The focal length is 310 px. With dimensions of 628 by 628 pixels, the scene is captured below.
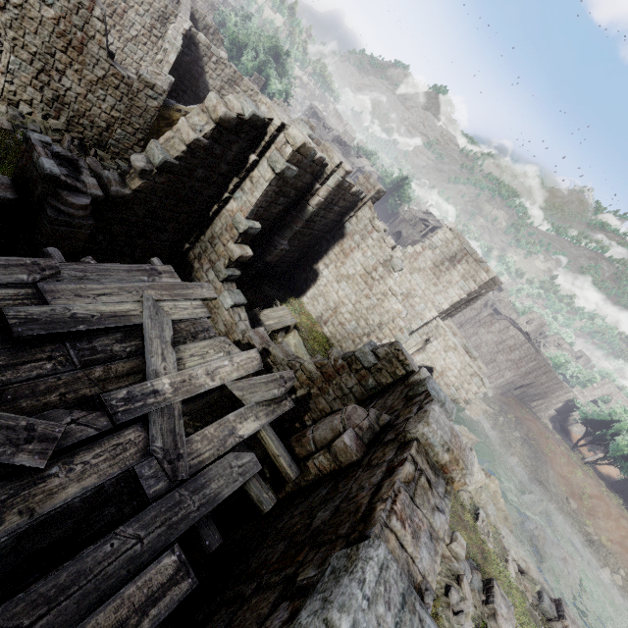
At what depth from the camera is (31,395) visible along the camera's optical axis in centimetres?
290

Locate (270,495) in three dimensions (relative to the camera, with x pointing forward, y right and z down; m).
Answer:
(3.85, -0.54, 2.22)

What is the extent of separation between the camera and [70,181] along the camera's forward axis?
7.70m

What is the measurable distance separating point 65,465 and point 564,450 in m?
54.5

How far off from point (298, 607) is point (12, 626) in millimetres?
1851

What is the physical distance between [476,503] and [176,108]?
27880 mm

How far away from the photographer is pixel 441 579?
12.6 m

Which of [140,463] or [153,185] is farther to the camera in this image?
[153,185]

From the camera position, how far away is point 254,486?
382cm

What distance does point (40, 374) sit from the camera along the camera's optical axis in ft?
10.1

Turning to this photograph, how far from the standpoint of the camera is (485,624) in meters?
11.9

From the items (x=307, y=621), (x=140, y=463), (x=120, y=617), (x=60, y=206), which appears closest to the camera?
(x=307, y=621)

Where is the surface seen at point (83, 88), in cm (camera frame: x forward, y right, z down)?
(1436, -1052, -1030)

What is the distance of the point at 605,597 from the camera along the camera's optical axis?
98.5 ft

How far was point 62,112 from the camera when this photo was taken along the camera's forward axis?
1484 centimetres

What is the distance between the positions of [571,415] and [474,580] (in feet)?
189

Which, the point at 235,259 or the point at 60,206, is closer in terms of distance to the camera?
the point at 60,206

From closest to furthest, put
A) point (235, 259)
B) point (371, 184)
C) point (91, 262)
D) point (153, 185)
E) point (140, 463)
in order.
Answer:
point (140, 463)
point (91, 262)
point (153, 185)
point (235, 259)
point (371, 184)

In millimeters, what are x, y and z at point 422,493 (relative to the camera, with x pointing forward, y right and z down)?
(2916, 1007, 1663)

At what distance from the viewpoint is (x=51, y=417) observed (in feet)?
9.21

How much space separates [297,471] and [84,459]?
255 cm

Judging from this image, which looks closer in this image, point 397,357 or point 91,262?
point 91,262

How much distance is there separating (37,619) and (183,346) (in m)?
2.80
